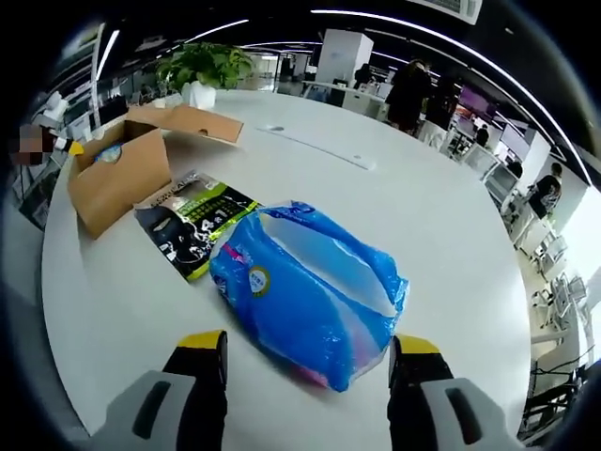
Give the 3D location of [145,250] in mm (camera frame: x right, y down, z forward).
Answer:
(-174, 9, 160)

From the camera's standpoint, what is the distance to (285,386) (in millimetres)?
113

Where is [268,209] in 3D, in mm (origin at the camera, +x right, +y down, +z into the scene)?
(-28, -23, 139)

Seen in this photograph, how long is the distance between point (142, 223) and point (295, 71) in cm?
621.8

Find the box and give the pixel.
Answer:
(117, 175)

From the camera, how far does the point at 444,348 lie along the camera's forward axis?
0.468ft

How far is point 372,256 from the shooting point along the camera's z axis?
0.377 ft

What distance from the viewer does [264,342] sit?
11.3cm

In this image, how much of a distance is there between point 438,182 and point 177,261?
0.539 metres

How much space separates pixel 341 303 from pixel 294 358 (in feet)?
0.141

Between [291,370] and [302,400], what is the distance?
0.025 m

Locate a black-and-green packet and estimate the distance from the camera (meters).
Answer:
(193, 221), 0.190 meters

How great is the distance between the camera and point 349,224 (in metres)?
0.234

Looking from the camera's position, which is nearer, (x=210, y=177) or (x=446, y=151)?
(x=210, y=177)

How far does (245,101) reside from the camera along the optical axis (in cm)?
67.2

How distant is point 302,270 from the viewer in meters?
0.113

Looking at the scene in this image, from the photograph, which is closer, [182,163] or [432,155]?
[182,163]

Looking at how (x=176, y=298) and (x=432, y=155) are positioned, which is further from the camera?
(x=432, y=155)

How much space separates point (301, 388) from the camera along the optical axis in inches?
4.46

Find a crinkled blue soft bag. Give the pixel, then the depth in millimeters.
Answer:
[309,292], 106 millimeters
